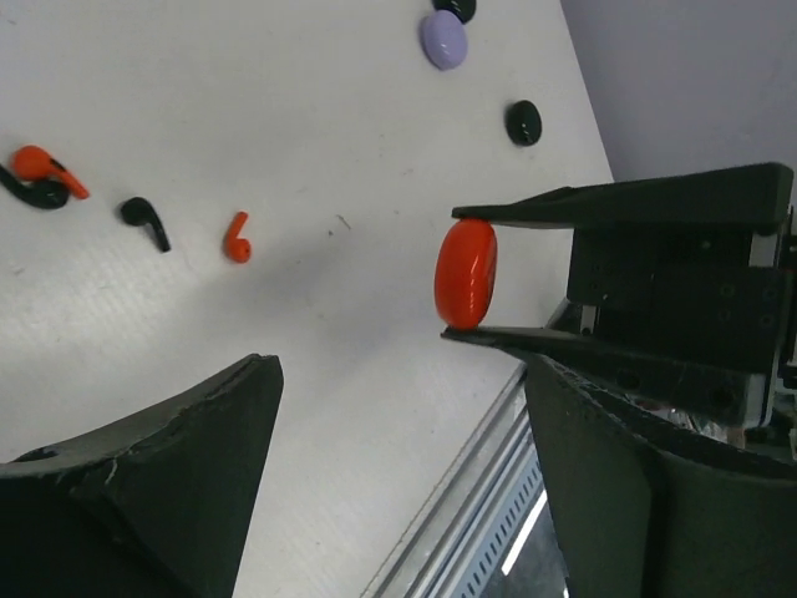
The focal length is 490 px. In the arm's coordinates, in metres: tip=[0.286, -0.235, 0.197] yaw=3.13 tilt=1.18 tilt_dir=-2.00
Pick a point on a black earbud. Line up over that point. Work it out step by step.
Black earbud: at (137, 211)
Going straight down, the gripper lands at: (183, 364)
Offset right in the image ≈ -0.033 m
Offset up in the image ≈ 0.081 m
Image right, in the arm's axes = (cos(yaw), sin(yaw)) = (cos(3.13), sin(3.13)) = (-1.000, 0.012)
Image up, in the arm's axes = (-sin(yaw), cos(yaw)) = (-0.012, -1.000)
Move = offset right × image right + offset up × image up = -0.033 × (-1.000, 0.012) + 0.081 × (-0.012, -1.000) = (0.032, -0.081) m
New position = tip + move = (0.286, -0.235) + (0.032, -0.081) = (0.318, -0.316) m
Distance to move = √(0.032² + (-0.081)²) = 0.087 m
Lined up before moving (within 0.02 m)? 0.087 ≥ 0.02, so no
